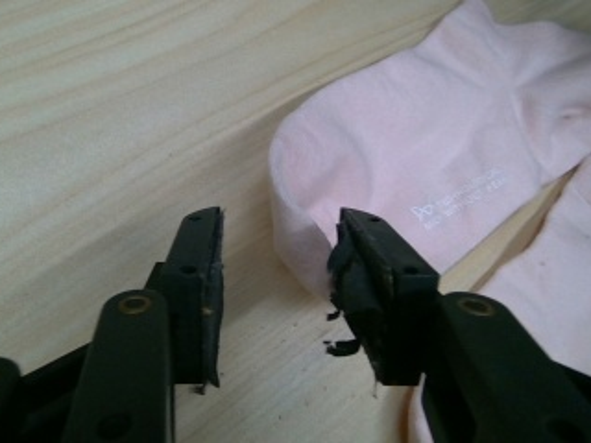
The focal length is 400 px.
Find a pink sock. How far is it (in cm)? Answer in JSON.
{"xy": [429, 143], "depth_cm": 15.9}
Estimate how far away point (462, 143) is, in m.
0.164
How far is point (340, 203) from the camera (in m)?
0.132
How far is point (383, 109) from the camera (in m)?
0.153
